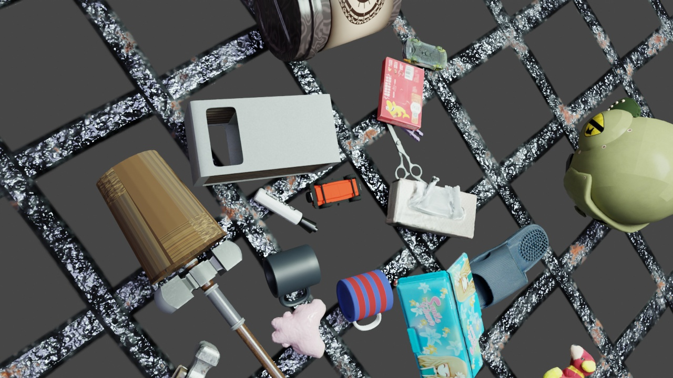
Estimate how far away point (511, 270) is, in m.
0.936
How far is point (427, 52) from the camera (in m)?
0.977
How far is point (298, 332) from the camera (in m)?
0.791
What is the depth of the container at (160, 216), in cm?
73.1
